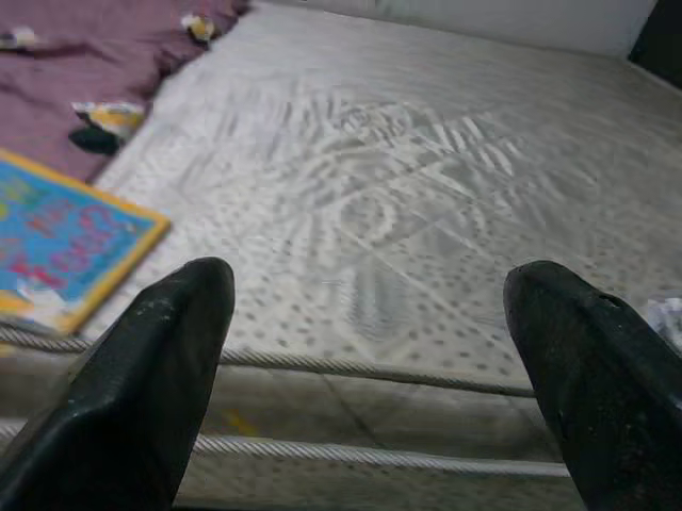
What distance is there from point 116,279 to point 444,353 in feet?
0.91

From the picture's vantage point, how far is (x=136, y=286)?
0.37 m

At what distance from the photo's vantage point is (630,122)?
890 millimetres

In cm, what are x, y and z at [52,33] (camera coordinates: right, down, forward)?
(-48.5, -37.5, 72.1)

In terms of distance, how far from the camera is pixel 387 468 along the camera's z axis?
13.70 inches

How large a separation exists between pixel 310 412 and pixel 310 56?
2.595 feet

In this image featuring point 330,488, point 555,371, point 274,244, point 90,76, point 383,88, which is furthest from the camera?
point 383,88

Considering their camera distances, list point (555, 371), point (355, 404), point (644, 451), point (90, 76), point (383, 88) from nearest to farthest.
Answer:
point (644, 451) < point (555, 371) < point (355, 404) < point (90, 76) < point (383, 88)

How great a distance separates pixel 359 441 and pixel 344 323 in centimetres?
9.1

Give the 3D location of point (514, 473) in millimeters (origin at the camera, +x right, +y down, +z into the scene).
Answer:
(135, 172, 344)

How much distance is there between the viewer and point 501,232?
19.45 inches

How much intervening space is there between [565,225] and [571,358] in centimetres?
51.5

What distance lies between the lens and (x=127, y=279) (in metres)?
0.37

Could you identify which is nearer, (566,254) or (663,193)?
(566,254)

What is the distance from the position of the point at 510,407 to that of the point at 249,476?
0.722 ft

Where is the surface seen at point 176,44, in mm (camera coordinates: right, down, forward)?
(-307, -393, 791)

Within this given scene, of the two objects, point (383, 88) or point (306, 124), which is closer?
point (306, 124)

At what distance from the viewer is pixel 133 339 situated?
64 millimetres

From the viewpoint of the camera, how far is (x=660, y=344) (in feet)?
0.21

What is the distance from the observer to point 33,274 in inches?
13.37

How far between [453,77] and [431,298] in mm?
721

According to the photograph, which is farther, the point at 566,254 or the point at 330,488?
the point at 566,254

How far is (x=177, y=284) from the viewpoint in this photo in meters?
0.08
